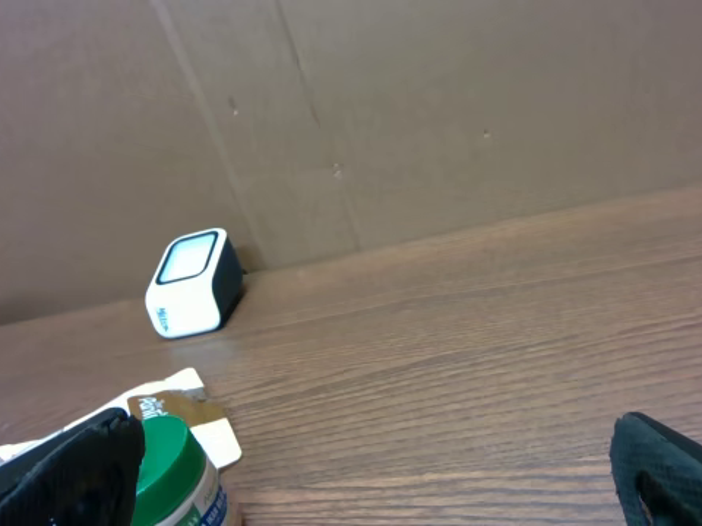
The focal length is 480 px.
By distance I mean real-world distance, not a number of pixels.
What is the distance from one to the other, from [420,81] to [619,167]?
259 mm

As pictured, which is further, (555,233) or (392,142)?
(392,142)

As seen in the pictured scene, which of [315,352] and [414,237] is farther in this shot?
[414,237]

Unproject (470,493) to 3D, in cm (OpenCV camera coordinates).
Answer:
(7.2, 13.9, 28.1)

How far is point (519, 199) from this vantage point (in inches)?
23.04

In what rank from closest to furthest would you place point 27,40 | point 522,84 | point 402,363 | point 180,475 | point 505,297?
point 180,475 → point 402,363 → point 505,297 → point 522,84 → point 27,40

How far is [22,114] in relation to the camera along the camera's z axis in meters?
0.69

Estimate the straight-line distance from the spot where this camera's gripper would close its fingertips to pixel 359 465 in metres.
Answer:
0.26

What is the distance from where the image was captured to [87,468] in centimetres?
8.1

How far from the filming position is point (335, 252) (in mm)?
677

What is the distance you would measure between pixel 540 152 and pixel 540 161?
1.1 centimetres

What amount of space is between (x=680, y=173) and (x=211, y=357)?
58.0 cm

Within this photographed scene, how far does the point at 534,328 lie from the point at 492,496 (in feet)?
0.54

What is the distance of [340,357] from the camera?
44.8cm

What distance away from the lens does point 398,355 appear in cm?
42.1

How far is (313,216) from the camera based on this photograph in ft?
2.16

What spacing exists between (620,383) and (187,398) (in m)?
0.35

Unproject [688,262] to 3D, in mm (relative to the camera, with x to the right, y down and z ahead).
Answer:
(304, -1, 402)

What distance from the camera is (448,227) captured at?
0.62 m

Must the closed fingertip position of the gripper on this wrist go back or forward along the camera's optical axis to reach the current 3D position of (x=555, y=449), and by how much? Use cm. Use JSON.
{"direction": "forward", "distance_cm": 19.2}

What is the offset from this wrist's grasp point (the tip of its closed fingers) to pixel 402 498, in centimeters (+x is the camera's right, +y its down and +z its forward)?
(2.6, 11.2, 19.8)

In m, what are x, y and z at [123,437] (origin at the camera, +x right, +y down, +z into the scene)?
(-0.042, 0.033, 0.092)

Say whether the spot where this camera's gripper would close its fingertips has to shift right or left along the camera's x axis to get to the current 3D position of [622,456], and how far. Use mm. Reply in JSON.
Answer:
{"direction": "right", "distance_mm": 45}

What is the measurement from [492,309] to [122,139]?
0.54m

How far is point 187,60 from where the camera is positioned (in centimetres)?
59.4

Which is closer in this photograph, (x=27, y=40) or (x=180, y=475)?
(x=180, y=475)

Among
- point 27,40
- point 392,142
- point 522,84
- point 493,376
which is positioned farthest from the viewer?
point 27,40
